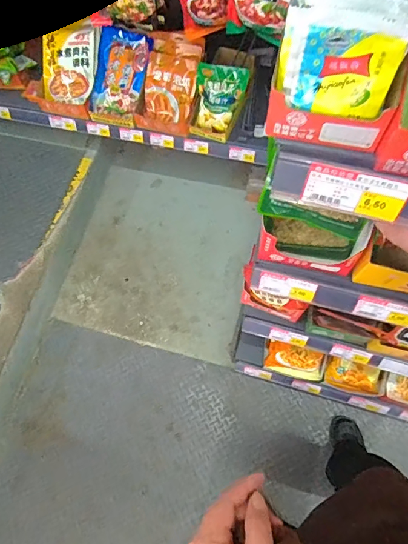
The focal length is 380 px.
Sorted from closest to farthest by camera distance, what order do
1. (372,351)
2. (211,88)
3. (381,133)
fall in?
1. (381,133)
2. (372,351)
3. (211,88)

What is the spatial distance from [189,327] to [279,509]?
0.633 meters

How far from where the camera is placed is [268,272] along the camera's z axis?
542 millimetres

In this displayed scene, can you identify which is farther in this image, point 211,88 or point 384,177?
point 211,88

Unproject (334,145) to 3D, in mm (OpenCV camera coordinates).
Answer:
(102, -98, 300)

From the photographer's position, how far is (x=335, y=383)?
1.078 metres

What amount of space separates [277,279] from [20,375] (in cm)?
111.6

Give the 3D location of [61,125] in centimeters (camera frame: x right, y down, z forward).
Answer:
(-49.3, -50.7, 132.9)

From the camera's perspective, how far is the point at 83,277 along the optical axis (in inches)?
59.45

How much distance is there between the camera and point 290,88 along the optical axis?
0.271 m

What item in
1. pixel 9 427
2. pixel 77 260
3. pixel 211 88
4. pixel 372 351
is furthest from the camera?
pixel 77 260

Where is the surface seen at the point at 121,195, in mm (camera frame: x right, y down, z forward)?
(-347, -319, 1616)

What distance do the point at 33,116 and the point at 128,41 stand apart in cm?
41.7

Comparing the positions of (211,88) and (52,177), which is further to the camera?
(52,177)

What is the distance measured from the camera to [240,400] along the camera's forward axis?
1282mm

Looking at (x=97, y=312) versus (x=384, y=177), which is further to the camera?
(x=97, y=312)

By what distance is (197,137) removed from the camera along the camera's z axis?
4.031ft

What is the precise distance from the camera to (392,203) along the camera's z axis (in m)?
0.306

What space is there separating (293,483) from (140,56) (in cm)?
142.1

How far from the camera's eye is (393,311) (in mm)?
526

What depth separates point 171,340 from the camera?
4.484ft

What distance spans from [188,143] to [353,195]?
101.5 centimetres

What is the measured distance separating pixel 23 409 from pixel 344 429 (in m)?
1.081
